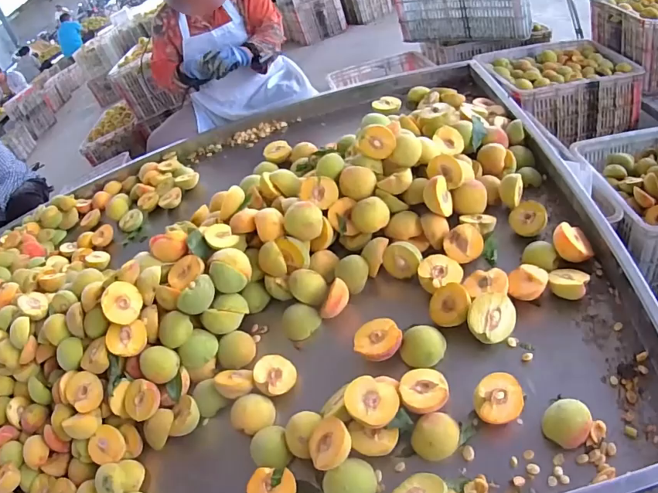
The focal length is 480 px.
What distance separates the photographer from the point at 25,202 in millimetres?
1583

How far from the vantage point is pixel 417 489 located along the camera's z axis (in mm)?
453

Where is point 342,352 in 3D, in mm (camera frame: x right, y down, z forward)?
(21, 161, 716)

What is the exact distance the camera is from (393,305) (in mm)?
740

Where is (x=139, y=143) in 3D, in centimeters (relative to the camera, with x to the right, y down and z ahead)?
(-84.2, -49.5, 200.4)

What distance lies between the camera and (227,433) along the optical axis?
0.62 meters

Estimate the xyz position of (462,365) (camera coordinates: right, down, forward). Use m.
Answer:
(0.174, 0.151, 0.589)

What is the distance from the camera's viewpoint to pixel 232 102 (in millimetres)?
1517

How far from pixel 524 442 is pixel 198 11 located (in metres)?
1.52

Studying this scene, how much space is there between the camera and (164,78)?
143.3 cm

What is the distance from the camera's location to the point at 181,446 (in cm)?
62.9

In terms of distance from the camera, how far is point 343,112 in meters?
1.23

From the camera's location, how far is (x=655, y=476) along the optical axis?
14.55 inches
